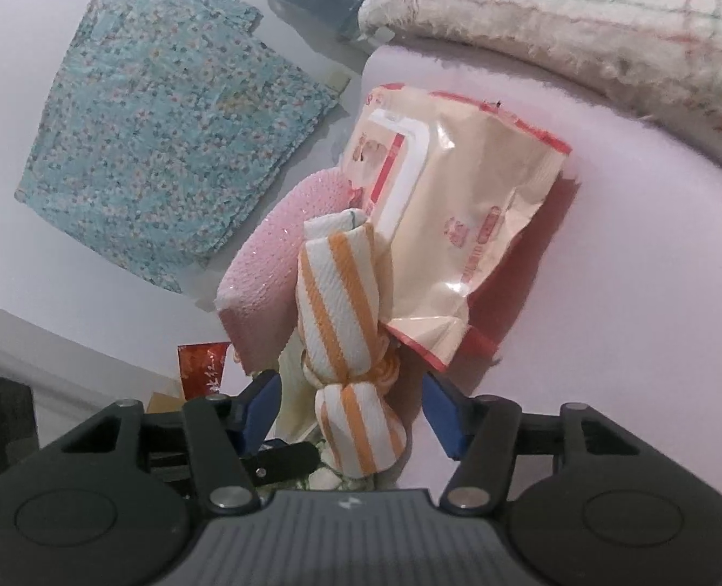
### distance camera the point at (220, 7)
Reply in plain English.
The depth of the point at (220, 7) is 1.24 m.

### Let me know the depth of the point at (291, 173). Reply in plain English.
Judging by eye, the point at (291, 173) is 1.67 m from the camera.

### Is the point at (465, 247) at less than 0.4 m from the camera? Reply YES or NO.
YES

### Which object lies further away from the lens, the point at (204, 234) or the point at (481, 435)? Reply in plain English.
Between the point at (204, 234) and the point at (481, 435), the one lying at greater depth is the point at (204, 234).

